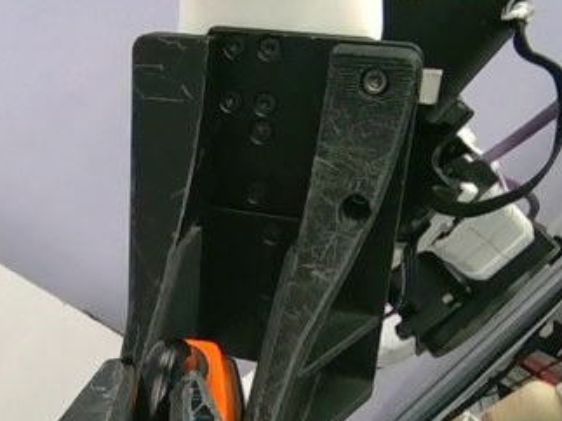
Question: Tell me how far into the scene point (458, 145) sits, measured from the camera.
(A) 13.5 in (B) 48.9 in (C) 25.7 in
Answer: A

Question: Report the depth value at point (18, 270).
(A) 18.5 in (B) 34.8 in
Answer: B

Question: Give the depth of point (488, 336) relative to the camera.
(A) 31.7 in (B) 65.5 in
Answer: A

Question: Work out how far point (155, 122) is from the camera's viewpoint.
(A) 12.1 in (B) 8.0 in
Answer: B

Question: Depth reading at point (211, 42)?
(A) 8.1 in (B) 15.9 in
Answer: A

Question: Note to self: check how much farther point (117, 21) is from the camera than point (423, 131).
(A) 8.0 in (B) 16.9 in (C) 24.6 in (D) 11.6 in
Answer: B

